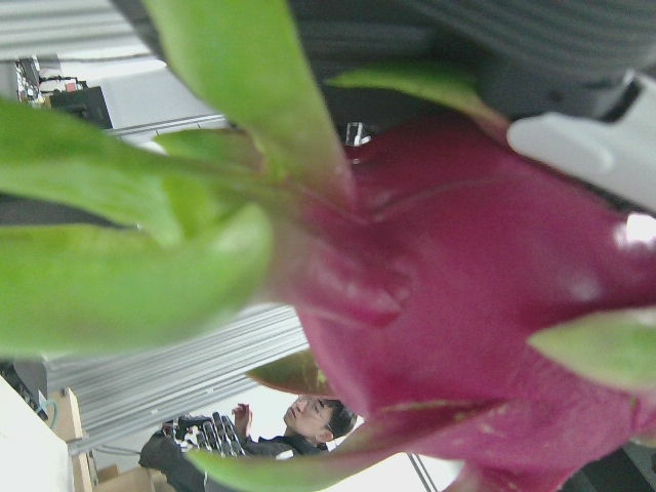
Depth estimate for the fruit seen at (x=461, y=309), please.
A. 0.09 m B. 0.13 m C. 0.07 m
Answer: A. 0.09 m
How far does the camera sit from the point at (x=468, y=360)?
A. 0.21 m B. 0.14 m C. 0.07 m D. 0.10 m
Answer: D. 0.10 m
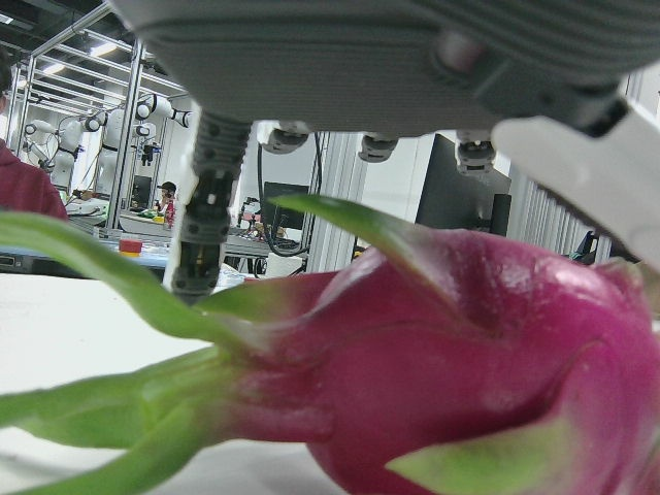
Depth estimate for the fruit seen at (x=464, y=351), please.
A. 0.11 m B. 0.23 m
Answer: A. 0.11 m
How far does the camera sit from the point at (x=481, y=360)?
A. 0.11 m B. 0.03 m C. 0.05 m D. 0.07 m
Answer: A. 0.11 m
